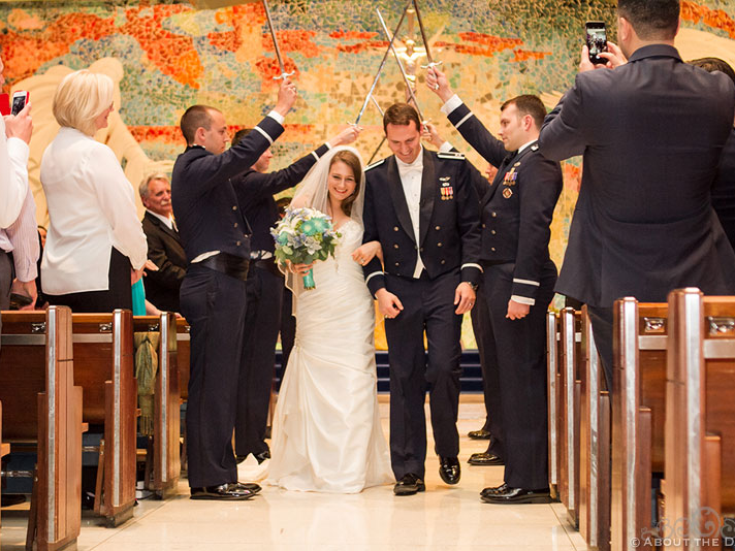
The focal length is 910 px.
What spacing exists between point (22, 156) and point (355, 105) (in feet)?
29.5

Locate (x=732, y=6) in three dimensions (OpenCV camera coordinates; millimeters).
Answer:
(4698, -3463, 11813)

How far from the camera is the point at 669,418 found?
2.12 m

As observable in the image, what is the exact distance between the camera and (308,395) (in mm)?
5210

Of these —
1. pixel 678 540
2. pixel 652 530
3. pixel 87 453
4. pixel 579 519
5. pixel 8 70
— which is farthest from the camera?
pixel 8 70

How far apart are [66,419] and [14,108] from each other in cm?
135

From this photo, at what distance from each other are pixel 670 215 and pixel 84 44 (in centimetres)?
1120

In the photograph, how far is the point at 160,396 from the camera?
475 cm

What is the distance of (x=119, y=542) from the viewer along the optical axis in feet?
12.4

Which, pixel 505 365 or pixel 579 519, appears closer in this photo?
pixel 579 519

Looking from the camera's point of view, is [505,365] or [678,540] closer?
[678,540]

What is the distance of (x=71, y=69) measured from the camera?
41.0 feet

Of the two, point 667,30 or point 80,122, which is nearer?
point 667,30

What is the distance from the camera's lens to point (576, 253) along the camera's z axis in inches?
118

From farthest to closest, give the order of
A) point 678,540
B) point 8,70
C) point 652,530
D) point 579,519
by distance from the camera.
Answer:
point 8,70 → point 579,519 → point 652,530 → point 678,540

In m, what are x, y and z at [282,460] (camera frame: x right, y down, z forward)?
(-0.49, 1.07, 5.26)

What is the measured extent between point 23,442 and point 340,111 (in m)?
9.13

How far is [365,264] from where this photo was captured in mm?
5207

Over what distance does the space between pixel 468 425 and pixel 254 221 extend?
321 cm

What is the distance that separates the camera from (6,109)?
4.09 metres

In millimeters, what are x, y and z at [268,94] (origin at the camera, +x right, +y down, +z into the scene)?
(-1341, -2465, 12388)

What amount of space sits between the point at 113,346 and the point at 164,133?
886 centimetres

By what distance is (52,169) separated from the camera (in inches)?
170
